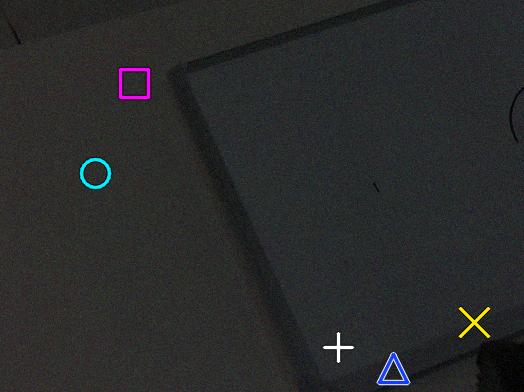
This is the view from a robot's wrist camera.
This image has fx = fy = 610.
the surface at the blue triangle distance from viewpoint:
40.0 cm
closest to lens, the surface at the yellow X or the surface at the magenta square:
the surface at the yellow X
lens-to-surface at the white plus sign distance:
41.4 cm
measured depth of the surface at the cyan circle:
55.9 cm
